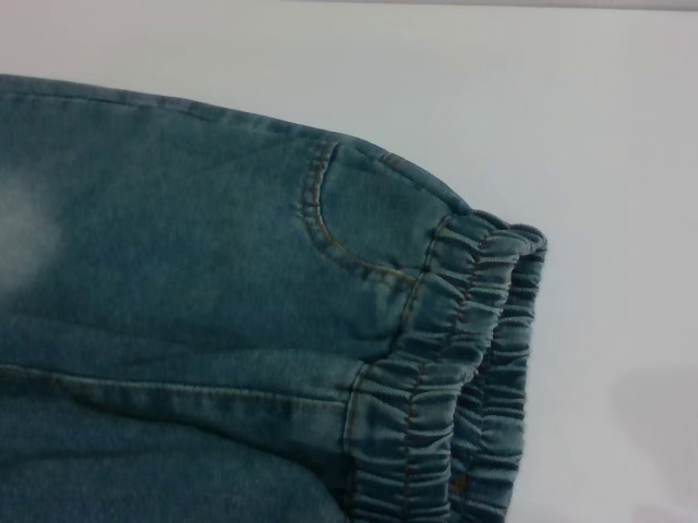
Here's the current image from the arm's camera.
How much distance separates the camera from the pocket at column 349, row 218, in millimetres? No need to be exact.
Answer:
It's about 345 millimetres away.
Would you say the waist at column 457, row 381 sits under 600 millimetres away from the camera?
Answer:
Yes.
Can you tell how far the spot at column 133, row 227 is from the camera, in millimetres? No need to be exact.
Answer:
I'd say 365 millimetres.
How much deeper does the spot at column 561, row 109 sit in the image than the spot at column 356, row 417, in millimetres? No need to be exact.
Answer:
Estimated 115 millimetres.
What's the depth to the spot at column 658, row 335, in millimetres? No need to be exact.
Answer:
It's about 305 millimetres away.
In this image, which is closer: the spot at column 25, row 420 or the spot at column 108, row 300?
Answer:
Looks like the spot at column 25, row 420.
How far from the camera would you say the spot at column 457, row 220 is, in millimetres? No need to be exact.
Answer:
The camera is 320 millimetres from the spot at column 457, row 220.
